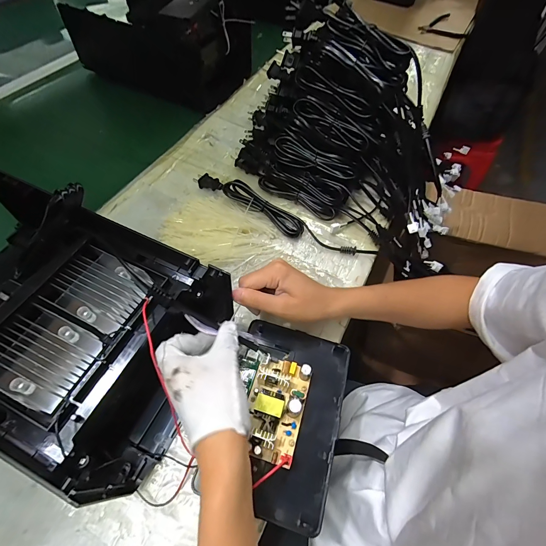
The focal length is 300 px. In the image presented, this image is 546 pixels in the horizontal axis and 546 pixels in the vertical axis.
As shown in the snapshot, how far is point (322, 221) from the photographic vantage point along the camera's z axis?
50.0 centimetres

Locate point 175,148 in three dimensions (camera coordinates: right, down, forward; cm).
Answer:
(-18.3, -23.5, 57.3)

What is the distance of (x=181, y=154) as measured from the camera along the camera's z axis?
22.17 inches

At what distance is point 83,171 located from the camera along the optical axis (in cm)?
59.8

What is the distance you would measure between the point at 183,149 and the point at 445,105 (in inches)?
35.83

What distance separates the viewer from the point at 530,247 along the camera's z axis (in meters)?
0.827

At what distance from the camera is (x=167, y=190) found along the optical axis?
1.703 ft

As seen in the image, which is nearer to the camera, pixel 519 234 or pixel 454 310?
pixel 454 310

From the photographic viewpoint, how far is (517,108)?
1049mm

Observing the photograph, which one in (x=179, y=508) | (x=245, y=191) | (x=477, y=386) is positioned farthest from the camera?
(x=245, y=191)

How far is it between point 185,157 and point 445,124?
93.9 centimetres

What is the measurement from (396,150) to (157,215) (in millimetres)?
401

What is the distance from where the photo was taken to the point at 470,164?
1178 mm

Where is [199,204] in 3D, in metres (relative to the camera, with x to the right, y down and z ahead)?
(-0.117, -0.108, 0.482)

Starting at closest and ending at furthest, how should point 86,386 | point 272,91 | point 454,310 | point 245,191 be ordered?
point 86,386 < point 454,310 < point 245,191 < point 272,91

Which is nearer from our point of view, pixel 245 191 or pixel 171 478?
pixel 171 478

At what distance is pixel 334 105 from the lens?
1.635 ft

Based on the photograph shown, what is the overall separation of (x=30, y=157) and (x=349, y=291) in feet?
2.176

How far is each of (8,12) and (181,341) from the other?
1.402 metres

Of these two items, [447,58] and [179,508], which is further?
[447,58]

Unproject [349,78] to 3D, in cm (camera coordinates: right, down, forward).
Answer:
(11.4, -29.2, 45.7)

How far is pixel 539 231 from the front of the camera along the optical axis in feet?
2.738

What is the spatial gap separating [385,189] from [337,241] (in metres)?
0.133
